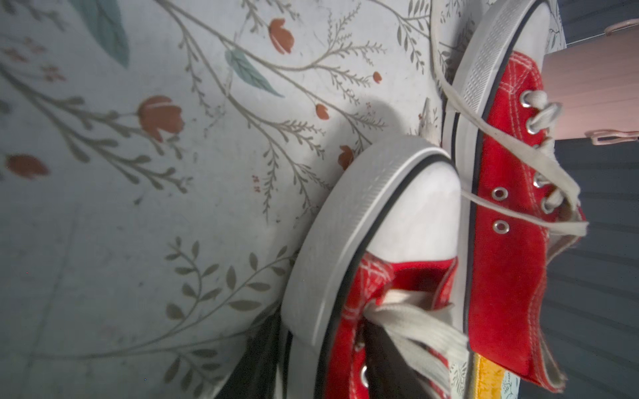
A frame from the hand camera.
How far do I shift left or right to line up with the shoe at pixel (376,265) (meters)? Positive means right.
0.022

